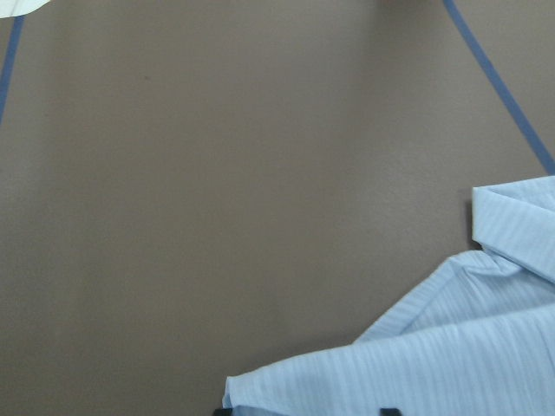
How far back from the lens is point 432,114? About 31 cm.
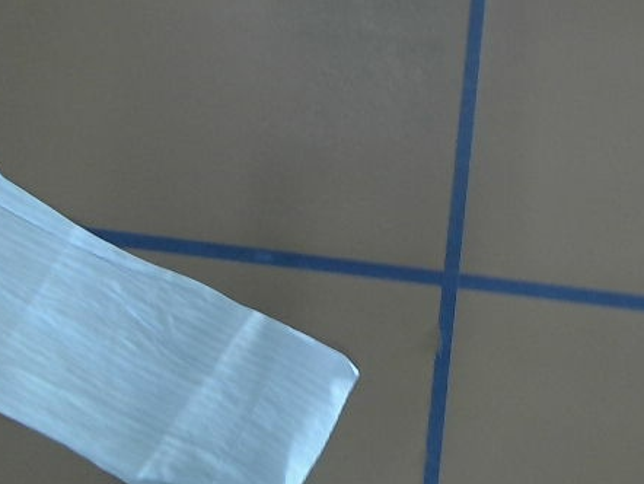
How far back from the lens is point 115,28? About 46 cm.
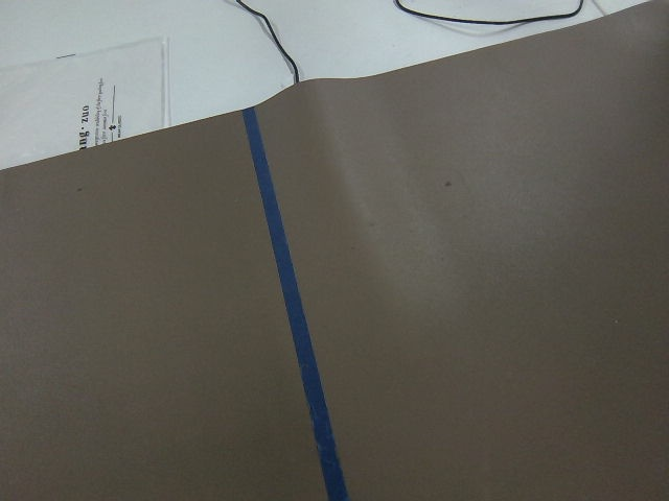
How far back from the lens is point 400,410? About 27 cm.
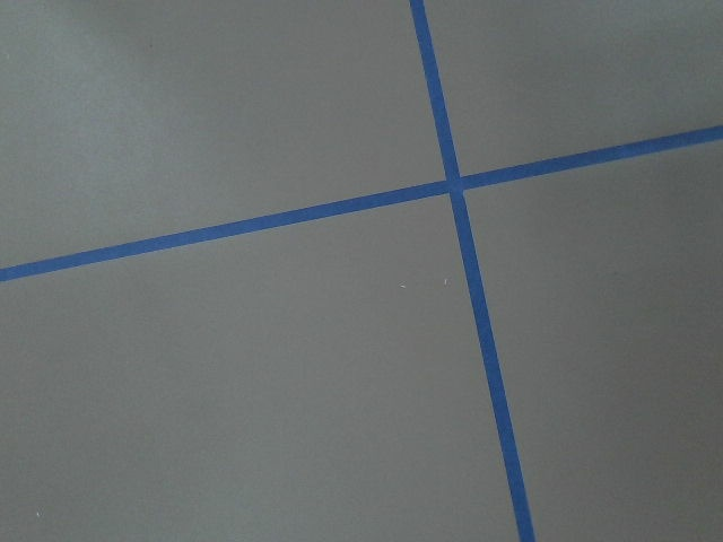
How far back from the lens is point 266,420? About 37 cm.
